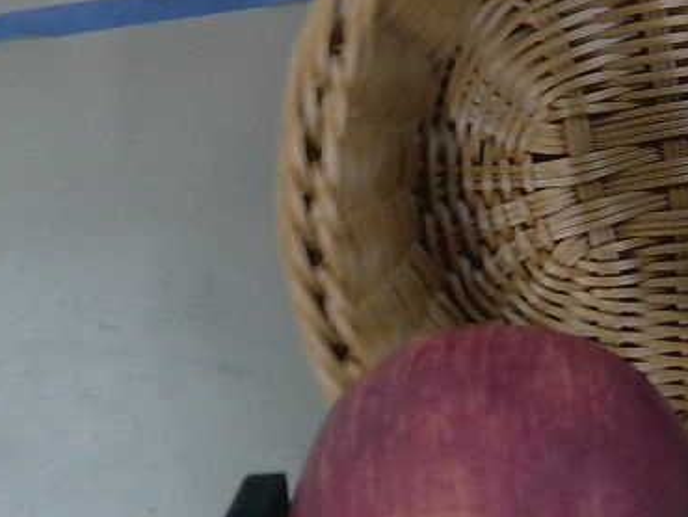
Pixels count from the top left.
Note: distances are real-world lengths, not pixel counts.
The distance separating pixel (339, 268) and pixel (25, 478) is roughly 156 mm.
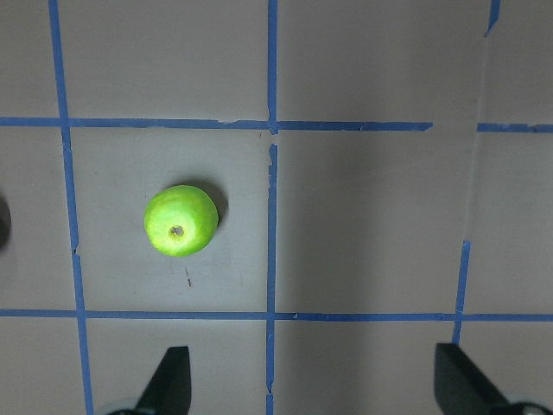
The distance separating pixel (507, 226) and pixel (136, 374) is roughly 506 mm.
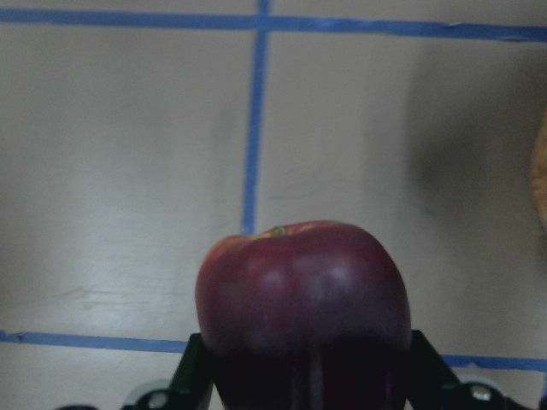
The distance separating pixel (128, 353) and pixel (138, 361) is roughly 10 mm.
